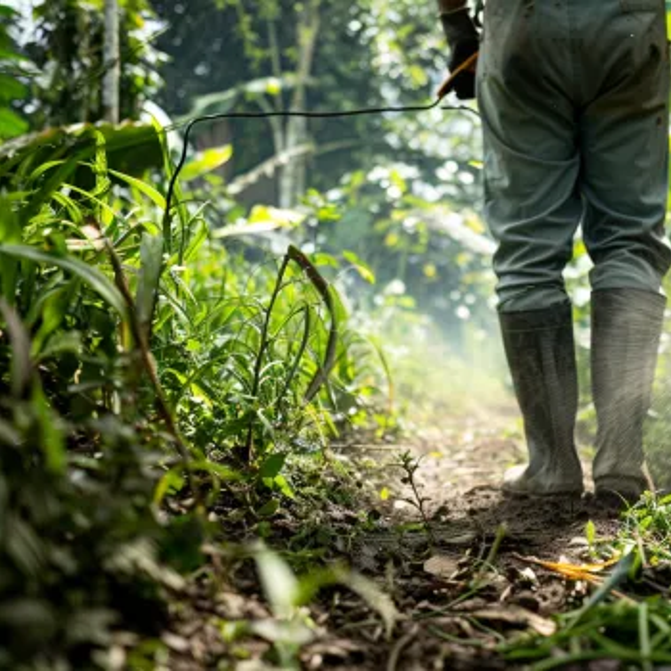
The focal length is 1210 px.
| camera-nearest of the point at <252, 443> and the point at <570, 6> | The point at <252, 443> |
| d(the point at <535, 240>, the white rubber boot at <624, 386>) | 0.3 metres |
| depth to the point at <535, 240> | 2.2 metres |
